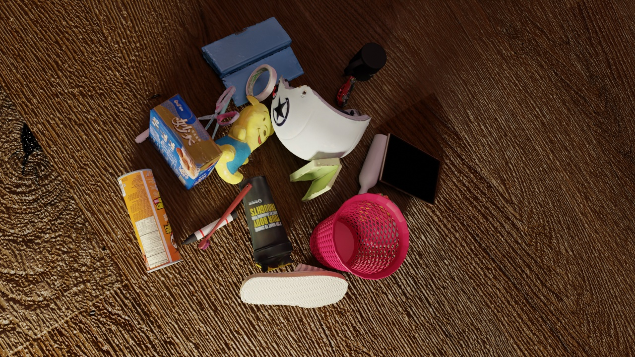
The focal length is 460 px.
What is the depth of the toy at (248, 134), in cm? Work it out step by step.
Endpoints: (264, 105), (218, 175)
Actual size ≈ 19.9 cm
Apparent size = sqrt((264 - 218)^2 + (175 - 105)^2) = 84 px
Depth = focal length * actual size / apparent size = 460 * 19.9 / 84 = 109.0 cm
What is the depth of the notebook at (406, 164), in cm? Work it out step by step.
Endpoints: (389, 133), (433, 204)
Actual size ≈ 23.0 cm
Apparent size = sqrt((433 - 389)^2 + (204 - 133)^2) = 84 px
Depth = focal length * actual size / apparent size = 460 * 23.0 / 84 = 126.0 cm
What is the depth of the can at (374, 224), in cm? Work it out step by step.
Endpoints: (373, 202), (373, 247)
Actual size ≈ 12.1 cm
Apparent size = 247 - 202 = 45 px
Depth = focal length * actual size / apparent size = 460 * 12.1 / 45 = 123.7 cm
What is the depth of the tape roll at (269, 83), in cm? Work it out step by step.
Endpoints: (261, 64), (261, 101)
Actual size ≈ 9.1 cm
Apparent size = 101 - 64 = 37 px
Depth = focal length * actual size / apparent size = 460 * 9.1 / 37 = 113.1 cm
